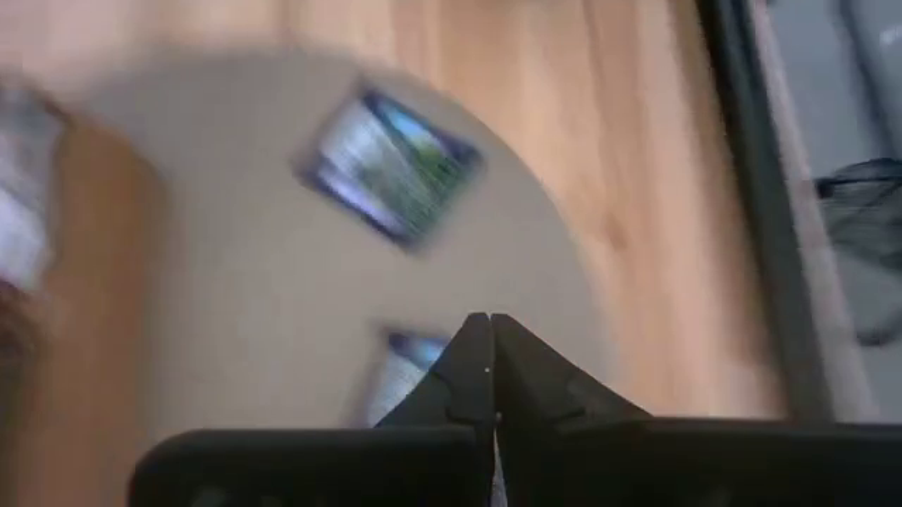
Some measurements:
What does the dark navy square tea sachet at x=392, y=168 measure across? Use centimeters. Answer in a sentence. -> The dark navy square tea sachet at x=392, y=168 measures 7.7 centimeters across.
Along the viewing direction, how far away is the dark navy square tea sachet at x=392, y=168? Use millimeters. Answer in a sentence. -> In camera coordinates, the dark navy square tea sachet at x=392, y=168 has a depth of 231 millimeters.
